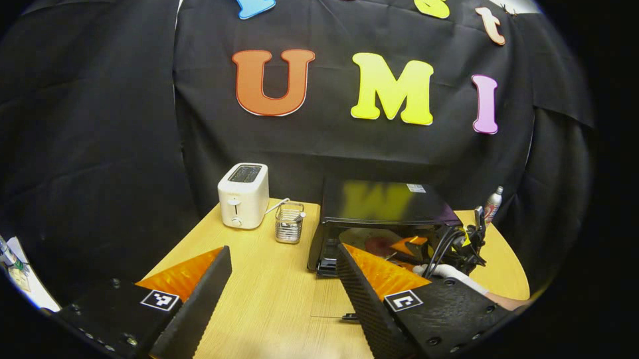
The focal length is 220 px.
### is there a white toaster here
yes

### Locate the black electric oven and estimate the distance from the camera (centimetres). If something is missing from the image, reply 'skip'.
(380, 202), 44 cm

